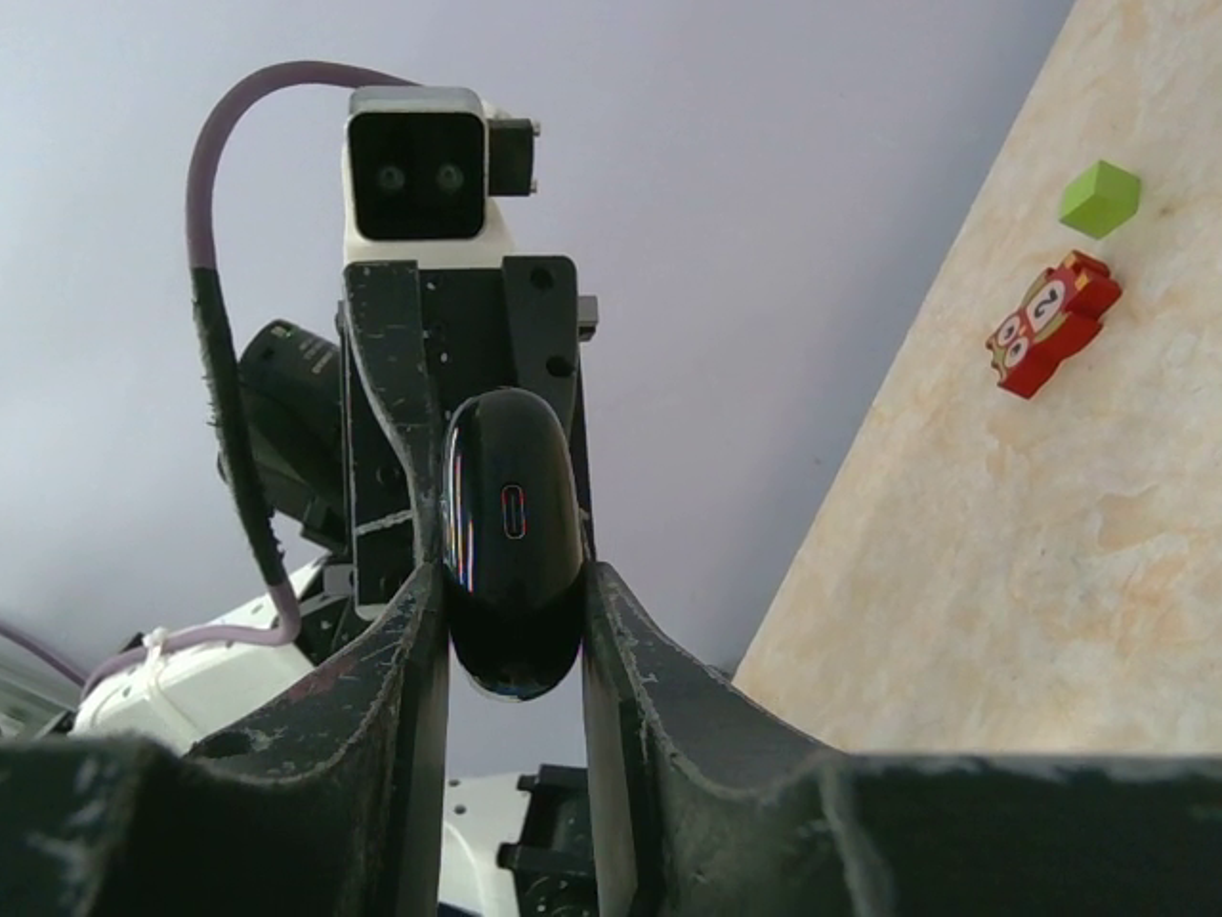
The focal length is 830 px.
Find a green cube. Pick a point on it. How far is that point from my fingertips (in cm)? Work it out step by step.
Where the fingertips would meet: pixel (524, 578), depth ≈ 14.9 cm
Green cube: pixel (1104, 191), depth ≈ 42.4 cm
Forward = object depth - fingertip depth = 42.4 - 14.9 = 27.5 cm
Right of the fingertips ≈ 29.3 cm
Down from the fingertips ≈ -16.2 cm
Distance = sqrt(forward^2 + right^2 + down^2) = sqrt(27.5^2 + 29.3^2 + (-16.2)^2) = 43.3 cm
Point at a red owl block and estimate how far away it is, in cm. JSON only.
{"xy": [1054, 323], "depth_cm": 41.9}
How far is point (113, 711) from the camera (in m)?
0.42
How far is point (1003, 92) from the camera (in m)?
0.66
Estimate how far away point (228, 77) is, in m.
0.69
